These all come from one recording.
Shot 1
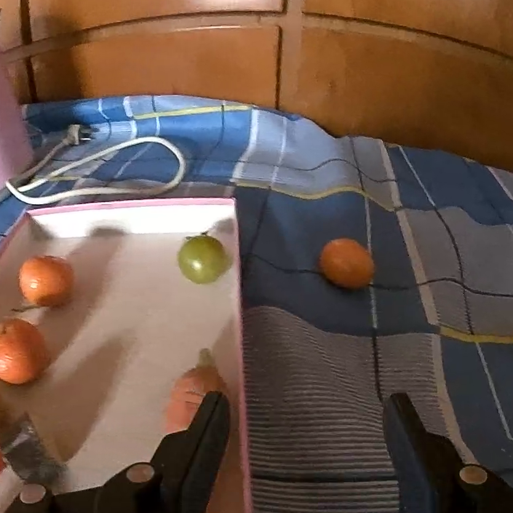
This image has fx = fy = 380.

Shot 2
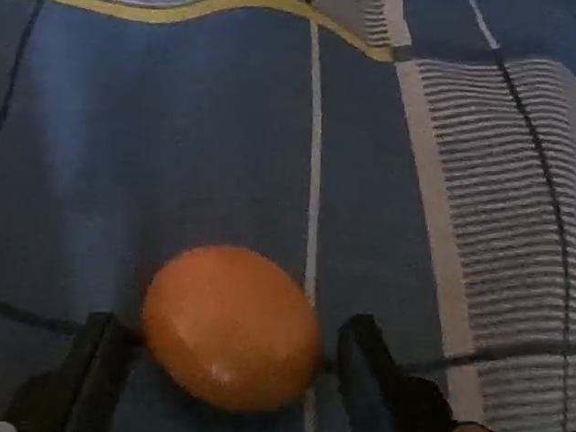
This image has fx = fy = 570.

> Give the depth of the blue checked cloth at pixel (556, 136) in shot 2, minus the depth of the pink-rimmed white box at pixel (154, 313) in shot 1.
-57 mm
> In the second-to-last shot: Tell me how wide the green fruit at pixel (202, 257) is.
roughly 32 mm
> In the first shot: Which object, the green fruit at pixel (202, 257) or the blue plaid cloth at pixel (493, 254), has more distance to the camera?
the blue plaid cloth
